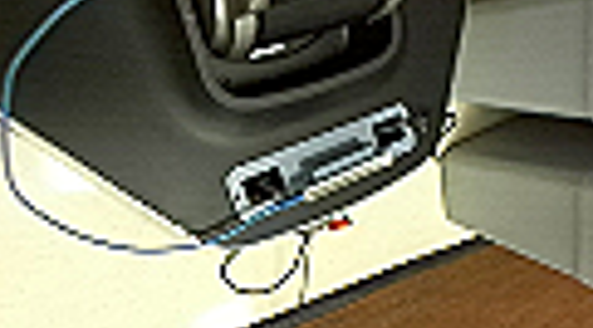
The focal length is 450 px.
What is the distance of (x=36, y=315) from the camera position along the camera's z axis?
68.2cm

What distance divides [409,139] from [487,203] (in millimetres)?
512

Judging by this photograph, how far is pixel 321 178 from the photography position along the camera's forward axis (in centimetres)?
41.9

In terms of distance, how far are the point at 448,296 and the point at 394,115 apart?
0.762 m

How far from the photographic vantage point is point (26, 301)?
2.208 ft

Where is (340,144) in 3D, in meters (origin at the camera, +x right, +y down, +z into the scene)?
(0.046, -0.020, 0.461)

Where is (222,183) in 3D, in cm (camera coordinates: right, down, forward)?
(-6.6, 1.8, 41.1)

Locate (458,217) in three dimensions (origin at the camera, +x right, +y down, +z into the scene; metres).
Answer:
(0.380, 0.127, 1.015)

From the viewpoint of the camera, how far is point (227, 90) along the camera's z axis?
40.6 cm

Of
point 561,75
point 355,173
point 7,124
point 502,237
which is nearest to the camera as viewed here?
point 7,124

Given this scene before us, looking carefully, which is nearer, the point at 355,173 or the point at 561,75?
the point at 355,173

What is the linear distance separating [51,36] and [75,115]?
0.058m

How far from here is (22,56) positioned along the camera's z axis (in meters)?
0.336

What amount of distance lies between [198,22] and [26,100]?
0.452ft

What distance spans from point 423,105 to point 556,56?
350mm

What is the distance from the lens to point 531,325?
1259 mm

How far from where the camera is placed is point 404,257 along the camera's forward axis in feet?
3.323

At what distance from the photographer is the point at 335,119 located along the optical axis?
1.499 ft

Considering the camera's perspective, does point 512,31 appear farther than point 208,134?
Yes

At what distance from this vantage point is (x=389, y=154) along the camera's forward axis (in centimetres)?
45.2

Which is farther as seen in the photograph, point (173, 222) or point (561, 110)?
point (561, 110)

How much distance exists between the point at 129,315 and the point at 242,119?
495 millimetres

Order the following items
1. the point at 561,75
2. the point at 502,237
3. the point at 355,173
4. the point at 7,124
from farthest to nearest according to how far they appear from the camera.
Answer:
the point at 502,237 → the point at 561,75 → the point at 355,173 → the point at 7,124
